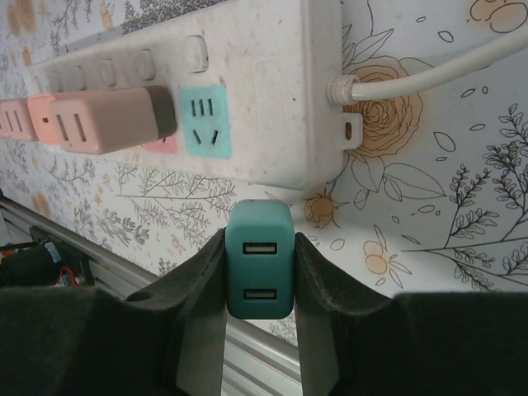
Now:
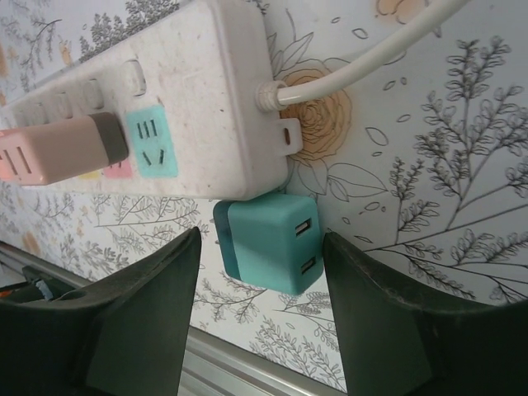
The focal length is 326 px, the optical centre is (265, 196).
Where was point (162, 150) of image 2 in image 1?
[216, 130]
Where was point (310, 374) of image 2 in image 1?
hidden
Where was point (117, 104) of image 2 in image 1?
[171, 78]
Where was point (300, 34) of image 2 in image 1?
[379, 29]
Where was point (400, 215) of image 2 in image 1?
[455, 221]
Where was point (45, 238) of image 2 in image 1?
[58, 200]
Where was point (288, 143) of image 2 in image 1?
[348, 138]
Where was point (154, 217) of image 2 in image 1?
[184, 193]
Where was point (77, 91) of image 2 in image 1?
[125, 59]
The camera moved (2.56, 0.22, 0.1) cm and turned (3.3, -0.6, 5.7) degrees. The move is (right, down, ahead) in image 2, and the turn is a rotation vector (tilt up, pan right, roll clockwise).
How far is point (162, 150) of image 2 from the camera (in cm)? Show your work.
Match in image 1: (216, 130)
Lens distortion: small
Without the rotation = (216, 130) rotated by (-3.3, 0.6, -5.7) degrees = (215, 154)
Shift in x = 215 - 162 = 53 px
Pixels from centre = 215 - 265 = -50 px
Depth = (focal length * move right - pixels from centre * move ahead) / shift = (326 * 2.56 - (-50) * 0.1) / 53 = (834.56 - (-5)) / 53 = 839.56 / 53 = 15.8 cm
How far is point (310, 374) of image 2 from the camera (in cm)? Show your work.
Match in image 1: hidden, so can't triangulate
Estimated depth: about 18.9 cm
